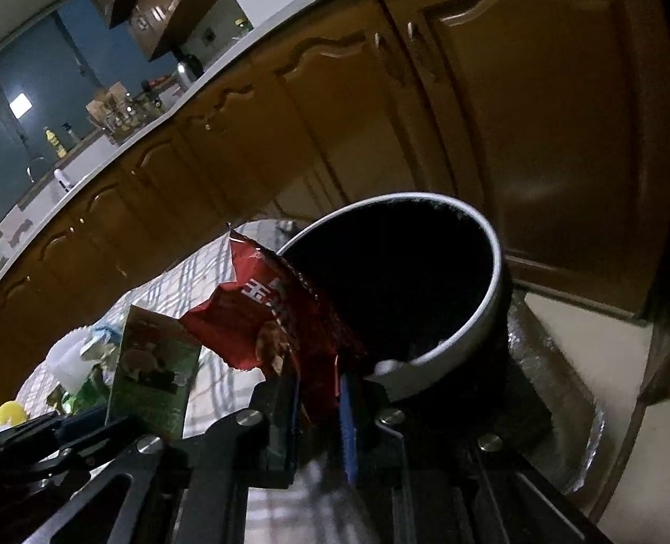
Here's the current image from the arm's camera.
The spot at pixel <167, 237> has a depth from the camera of 1506 mm.
In this image, the depth of the spot at pixel <214, 273> is roughly 379 mm.
Of the spot at pixel <217, 13> and the spot at pixel <323, 24>, the camera is closer to the spot at pixel <323, 24>.
In this image, the depth of the spot at pixel <278, 142> is roughly 964 mm.
The distance between the lens and the spot at pixel <577, 203> is 469 mm.
